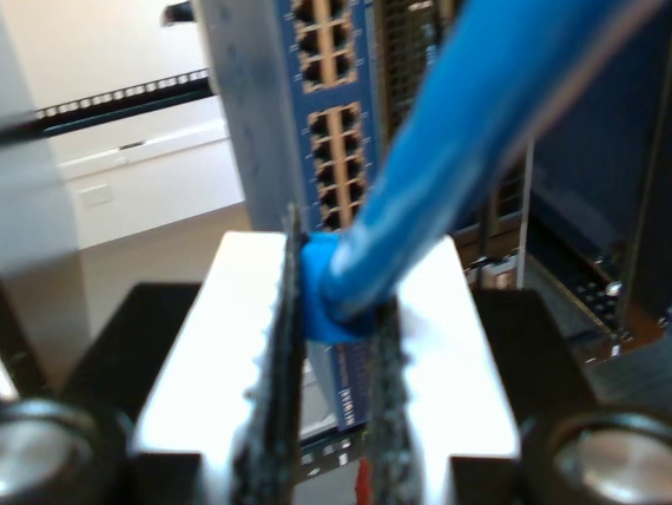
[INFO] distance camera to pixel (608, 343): 21.4 inches
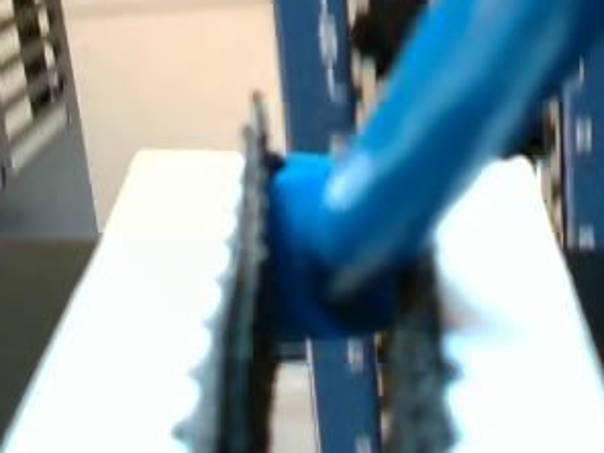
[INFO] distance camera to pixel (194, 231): 3.8 inches
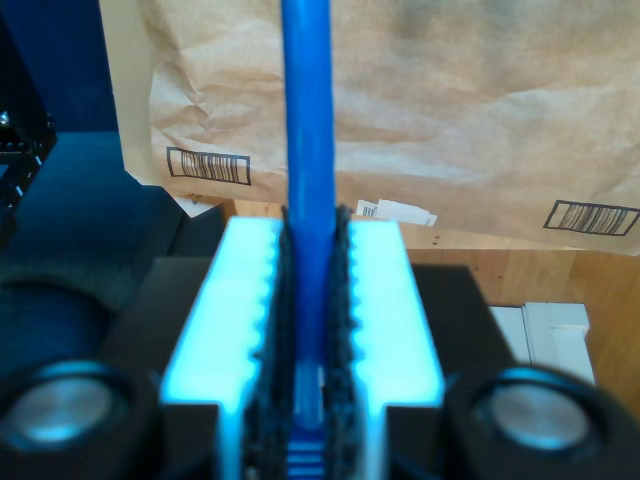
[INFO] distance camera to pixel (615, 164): 21.3 inches
